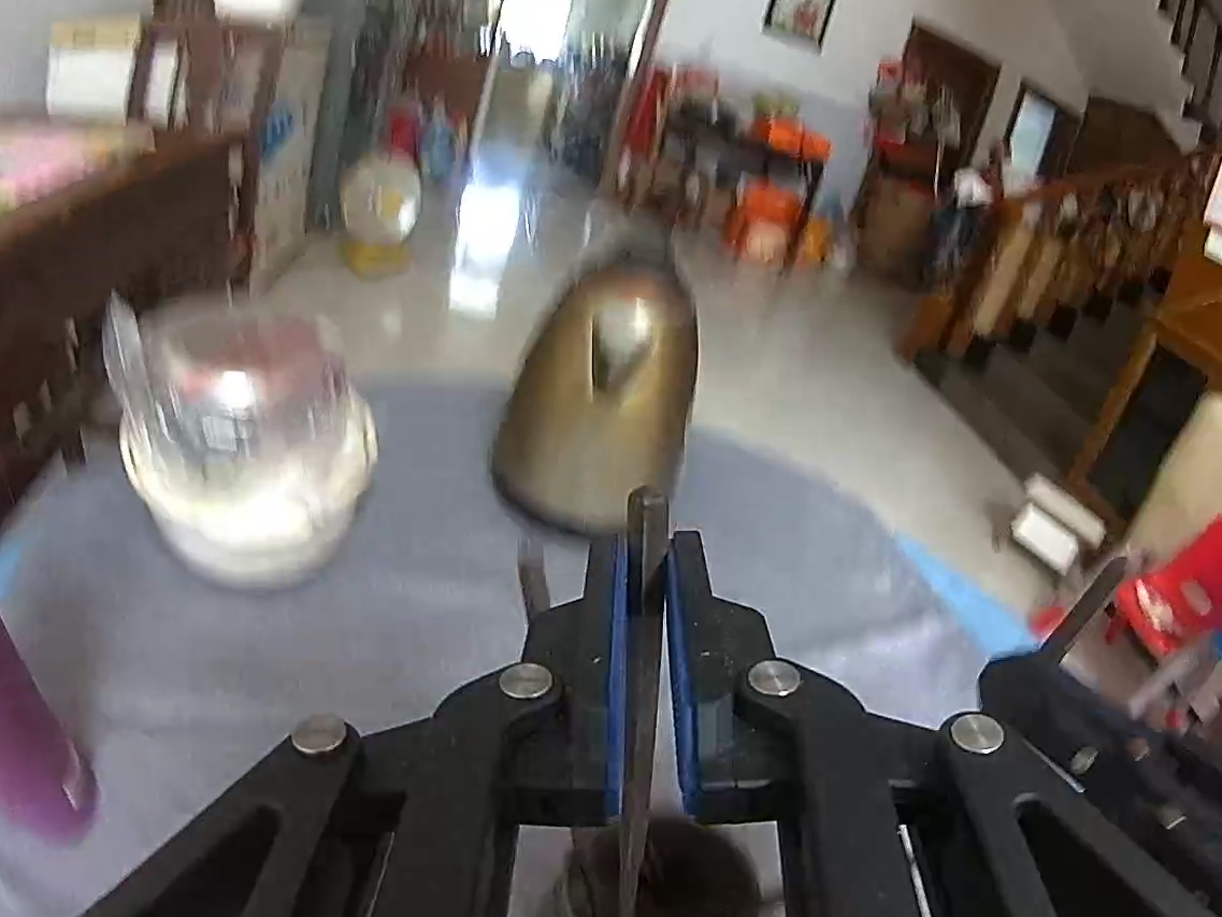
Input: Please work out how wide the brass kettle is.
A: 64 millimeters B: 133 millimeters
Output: B: 133 millimeters
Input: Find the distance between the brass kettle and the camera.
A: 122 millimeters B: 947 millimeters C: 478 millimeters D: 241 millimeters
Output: C: 478 millimeters
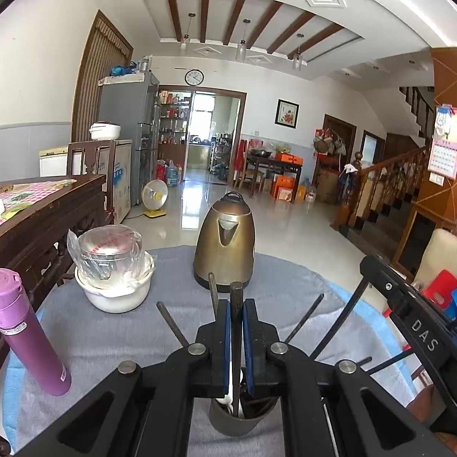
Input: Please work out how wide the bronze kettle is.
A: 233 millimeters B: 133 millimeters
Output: B: 133 millimeters
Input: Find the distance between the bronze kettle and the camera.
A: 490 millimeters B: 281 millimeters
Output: A: 490 millimeters
